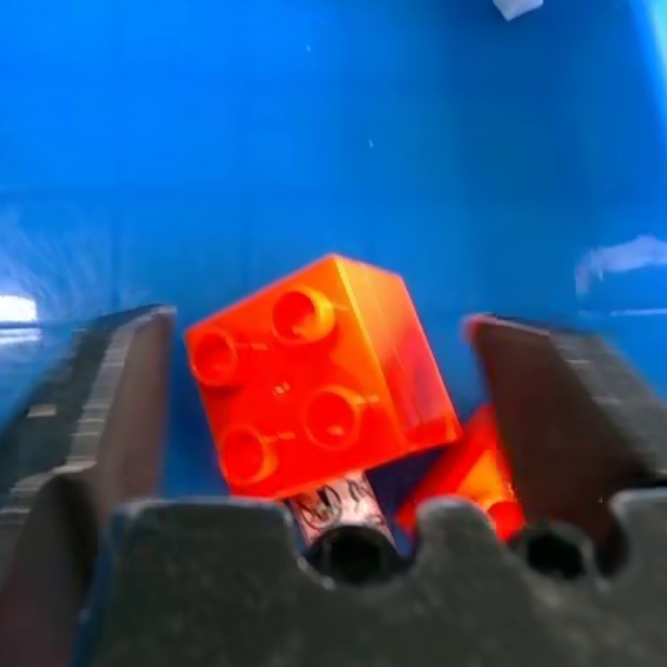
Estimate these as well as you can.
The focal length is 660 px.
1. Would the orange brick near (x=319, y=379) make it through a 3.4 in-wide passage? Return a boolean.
true
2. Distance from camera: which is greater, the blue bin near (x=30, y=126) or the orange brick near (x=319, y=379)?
The blue bin is further away.
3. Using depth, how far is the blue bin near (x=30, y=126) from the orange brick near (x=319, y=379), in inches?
My estimate is 3 in.
